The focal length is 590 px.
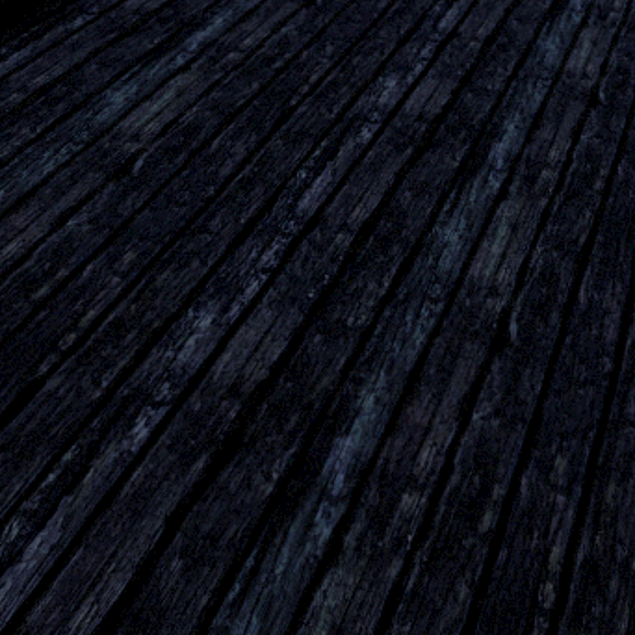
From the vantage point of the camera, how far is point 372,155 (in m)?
3.18

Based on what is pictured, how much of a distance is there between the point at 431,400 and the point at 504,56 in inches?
103

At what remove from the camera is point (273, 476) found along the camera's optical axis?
217cm

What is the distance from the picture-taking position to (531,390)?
2.43m

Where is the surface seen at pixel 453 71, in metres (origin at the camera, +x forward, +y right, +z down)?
(3.67, 0.87, -1.57)

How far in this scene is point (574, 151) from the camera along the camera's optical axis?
331 cm

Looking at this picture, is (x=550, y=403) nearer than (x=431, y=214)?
Yes

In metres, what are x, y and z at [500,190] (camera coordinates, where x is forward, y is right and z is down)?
(3.10, 0.97, -0.68)

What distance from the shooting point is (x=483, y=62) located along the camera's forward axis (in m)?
3.75

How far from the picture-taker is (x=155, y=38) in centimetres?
366

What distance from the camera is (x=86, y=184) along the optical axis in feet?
9.58

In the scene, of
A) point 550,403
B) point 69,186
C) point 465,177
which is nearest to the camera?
point 550,403

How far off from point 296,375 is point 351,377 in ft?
0.74

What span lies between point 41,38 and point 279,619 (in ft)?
11.4

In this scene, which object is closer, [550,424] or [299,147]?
[550,424]

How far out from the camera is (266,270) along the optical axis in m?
2.69

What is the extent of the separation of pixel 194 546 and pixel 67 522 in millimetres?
432

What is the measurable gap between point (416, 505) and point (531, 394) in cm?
69

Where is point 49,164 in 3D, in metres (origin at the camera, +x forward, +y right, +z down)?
(2.98, -1.34, -0.78)

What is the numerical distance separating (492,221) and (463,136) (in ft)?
2.16

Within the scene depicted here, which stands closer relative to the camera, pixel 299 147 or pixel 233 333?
pixel 233 333

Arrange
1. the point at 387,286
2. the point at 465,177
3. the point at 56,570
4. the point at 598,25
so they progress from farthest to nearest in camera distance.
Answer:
the point at 598,25, the point at 465,177, the point at 387,286, the point at 56,570

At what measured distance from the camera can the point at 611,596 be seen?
2014 millimetres
